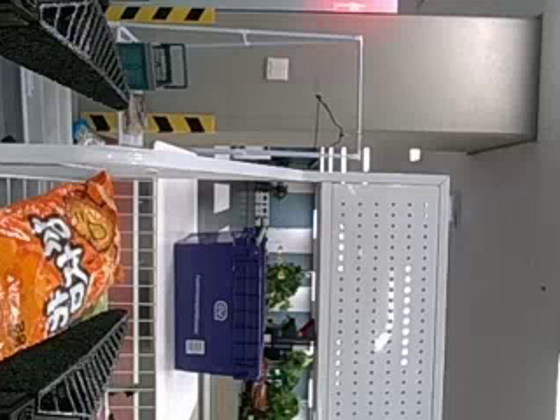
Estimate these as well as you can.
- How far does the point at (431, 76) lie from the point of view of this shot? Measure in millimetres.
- 2181 millimetres
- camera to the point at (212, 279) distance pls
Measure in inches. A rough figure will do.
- 56 inches
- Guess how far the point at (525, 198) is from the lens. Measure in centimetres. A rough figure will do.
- 227 centimetres
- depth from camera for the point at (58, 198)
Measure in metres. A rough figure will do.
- 0.42 metres
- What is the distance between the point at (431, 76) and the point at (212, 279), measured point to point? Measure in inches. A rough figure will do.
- 67 inches
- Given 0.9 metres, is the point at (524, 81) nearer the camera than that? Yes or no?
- No
